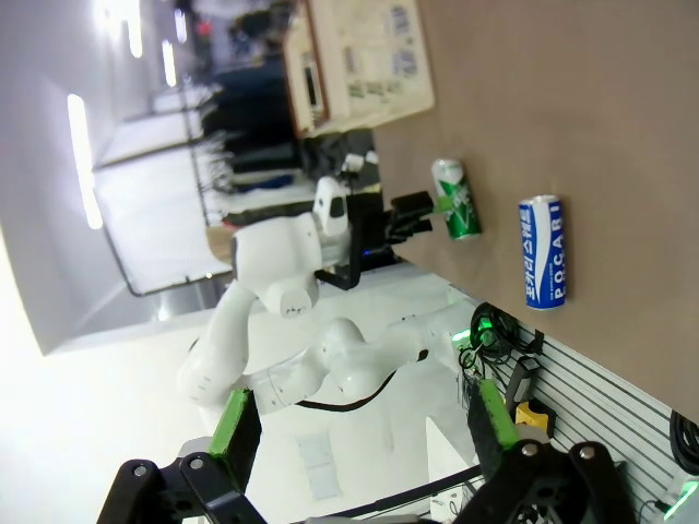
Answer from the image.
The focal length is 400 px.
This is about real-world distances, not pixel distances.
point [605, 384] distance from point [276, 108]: 1.7 m
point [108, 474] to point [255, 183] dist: 1.7 m
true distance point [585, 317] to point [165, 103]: 1.9 m
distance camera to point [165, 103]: 1.7 m
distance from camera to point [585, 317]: 0.4 m
